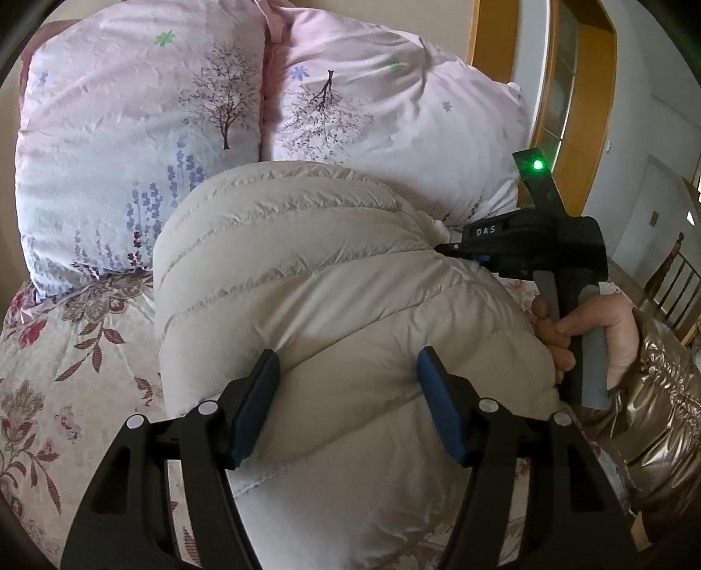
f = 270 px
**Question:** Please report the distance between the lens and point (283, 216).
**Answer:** approximately 15.0 cm

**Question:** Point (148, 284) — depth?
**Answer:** approximately 24.7 cm

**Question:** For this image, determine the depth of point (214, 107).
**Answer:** approximately 21.7 cm

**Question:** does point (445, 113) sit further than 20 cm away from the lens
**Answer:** yes

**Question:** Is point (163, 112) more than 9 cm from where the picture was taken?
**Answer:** yes

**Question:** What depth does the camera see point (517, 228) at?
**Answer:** approximately 14.7 cm

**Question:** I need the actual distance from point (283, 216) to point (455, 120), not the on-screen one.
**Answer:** approximately 33.3 cm

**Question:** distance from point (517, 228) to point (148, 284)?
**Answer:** approximately 35.5 cm

